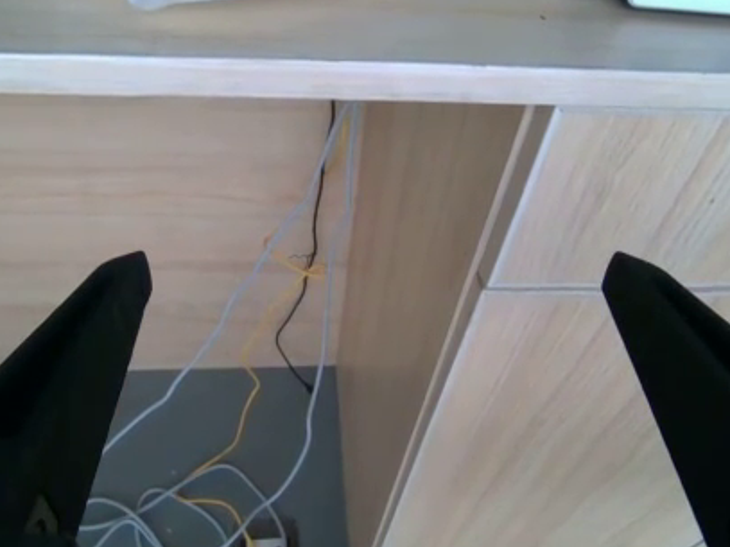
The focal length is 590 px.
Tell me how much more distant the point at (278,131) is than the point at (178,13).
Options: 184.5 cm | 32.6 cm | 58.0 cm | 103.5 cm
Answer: 58.0 cm
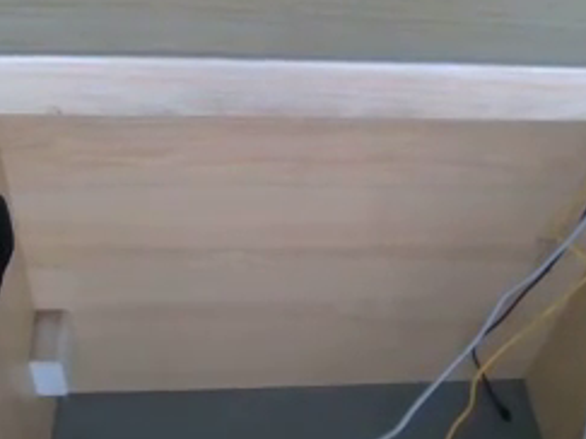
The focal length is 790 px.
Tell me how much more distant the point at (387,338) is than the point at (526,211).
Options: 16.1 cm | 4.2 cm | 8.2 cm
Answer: 16.1 cm
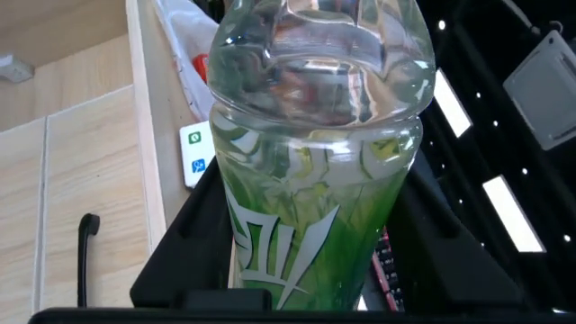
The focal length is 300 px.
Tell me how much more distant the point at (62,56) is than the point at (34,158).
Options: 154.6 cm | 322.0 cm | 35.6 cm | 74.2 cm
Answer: 74.2 cm
